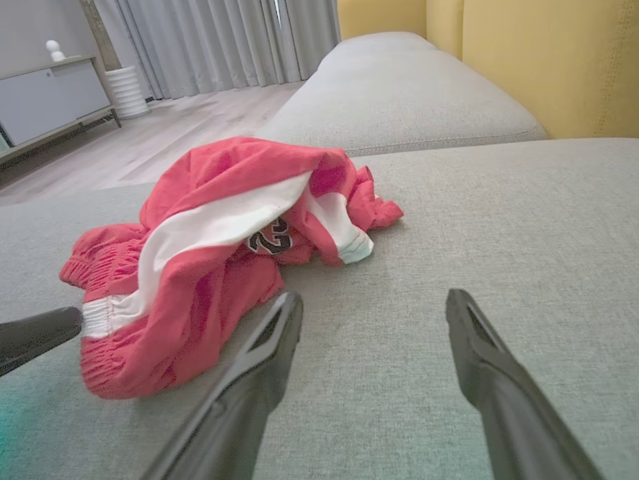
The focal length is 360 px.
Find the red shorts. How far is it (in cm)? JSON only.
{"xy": [195, 302], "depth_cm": 17.9}
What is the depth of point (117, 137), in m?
2.40
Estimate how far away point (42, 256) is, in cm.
30.6
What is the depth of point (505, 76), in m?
0.86
